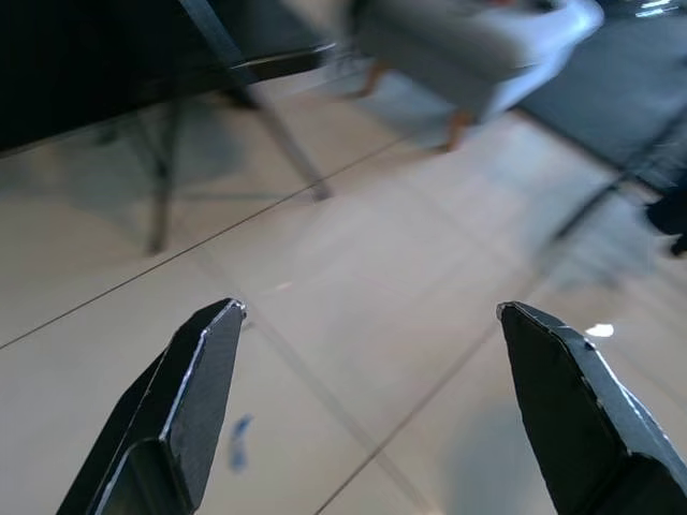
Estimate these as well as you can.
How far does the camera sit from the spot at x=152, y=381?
Roughly 0.075 meters.
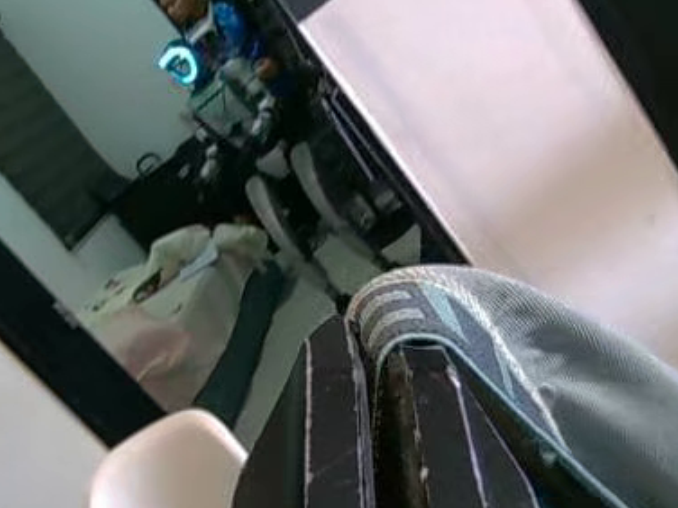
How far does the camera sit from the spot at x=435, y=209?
Roughly 1.080 meters.
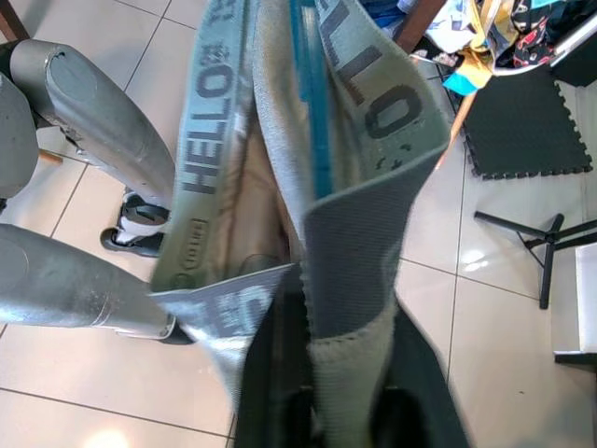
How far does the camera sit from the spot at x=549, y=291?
Roughly 1.097 meters.
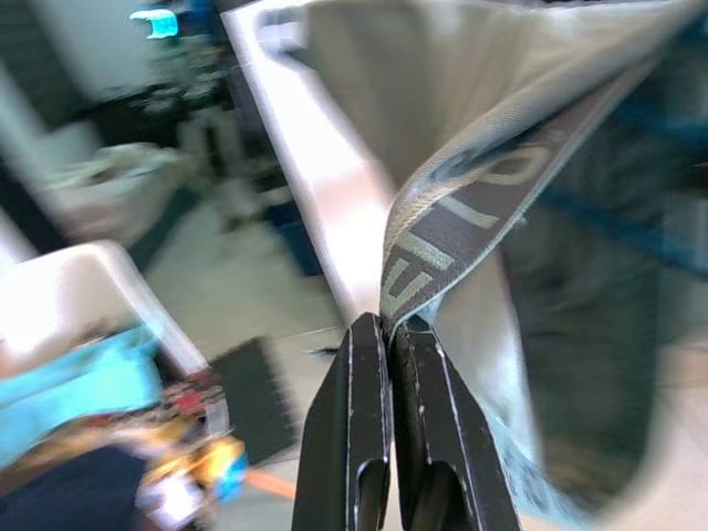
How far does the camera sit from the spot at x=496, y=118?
Roughly 0.121 meters.
